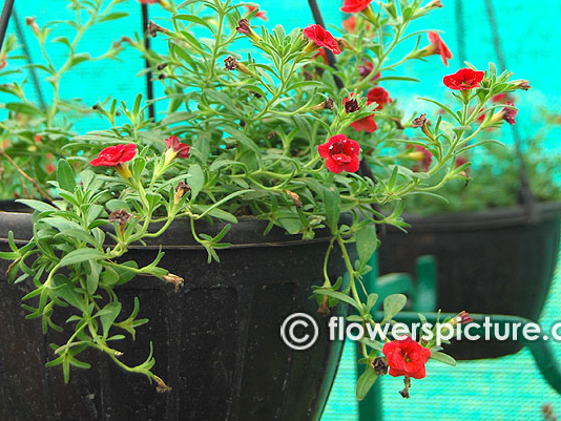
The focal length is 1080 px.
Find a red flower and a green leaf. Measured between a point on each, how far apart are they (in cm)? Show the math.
Red flower: at (407, 358), depth ≈ 63.4 cm
Green leaf: at (81, 256), depth ≈ 59.7 cm
Difference across the image ≈ 19.4 cm
Depth difference = 63.4 − 59.7 = 3.7 cm
Straight-line distance = √(difference across the image² + depth difference²) = √(19.4² + 3.7²) = 19.7 cm
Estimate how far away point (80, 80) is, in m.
1.382
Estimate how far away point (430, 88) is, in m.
1.486
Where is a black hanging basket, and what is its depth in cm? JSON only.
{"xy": [482, 262], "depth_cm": 126.9}
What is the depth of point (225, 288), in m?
0.657
